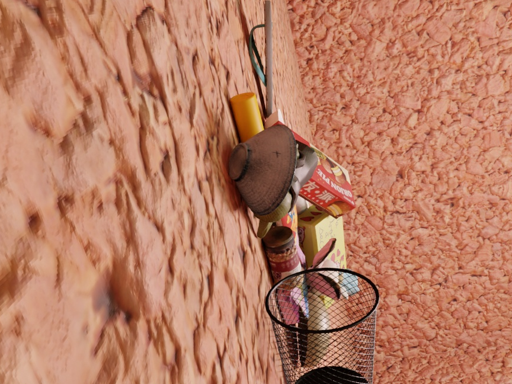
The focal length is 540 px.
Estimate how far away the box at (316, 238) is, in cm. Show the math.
Edges: (310, 206), (310, 268)
True span ~ 14.4 cm
Span in pixels = 268 - 206 = 62 px
Distance = focal length * true span / span in pixels = 540 * 14.4 / 62 = 125.4 cm
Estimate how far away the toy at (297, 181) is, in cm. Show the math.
Edges: (312, 147), (258, 238)
True span ~ 17.1 cm
Span in pixels = sqrt((312 - 258)**2 + (238 - 147)**2) = 106 px
Distance = focal length * true span / span in pixels = 540 * 17.1 / 106 = 87.1 cm
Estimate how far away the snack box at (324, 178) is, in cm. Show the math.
Edges: (266, 123), (353, 195)
True span ~ 24.0 cm
Span in pixels = sqrt((353 - 266)**2 + (195 - 123)**2) = 113 px
Distance = focal length * true span / span in pixels = 540 * 24.0 / 113 = 114.7 cm
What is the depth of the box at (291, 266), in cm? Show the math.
Edges: (282, 226), (295, 325)
True span ~ 20.3 cm
Span in pixels = sqrt((295 - 282)**2 + (325 - 226)**2) = 100 px
Distance = focal length * true span / span in pixels = 540 * 20.3 / 100 = 109.6 cm
